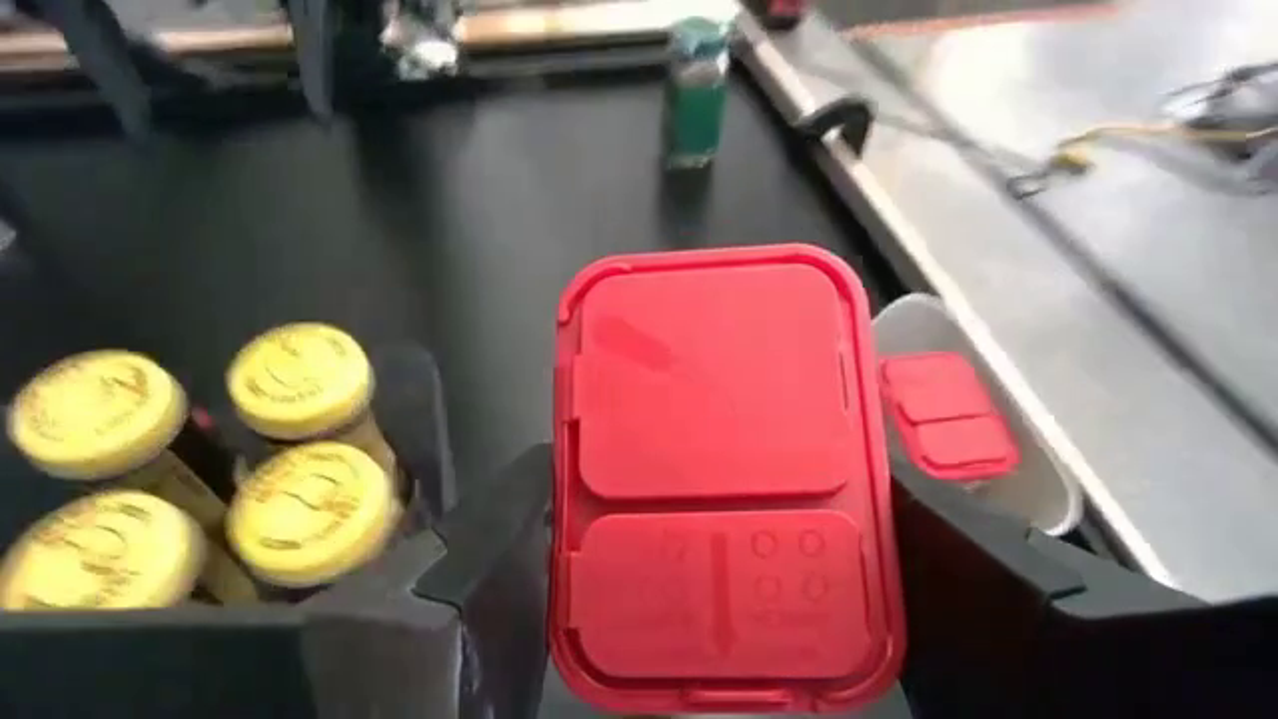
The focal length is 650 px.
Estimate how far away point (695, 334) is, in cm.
9.3
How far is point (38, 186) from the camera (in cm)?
49.0
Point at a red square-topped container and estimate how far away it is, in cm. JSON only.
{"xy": [711, 470], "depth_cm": 8.6}
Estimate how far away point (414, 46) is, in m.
0.598
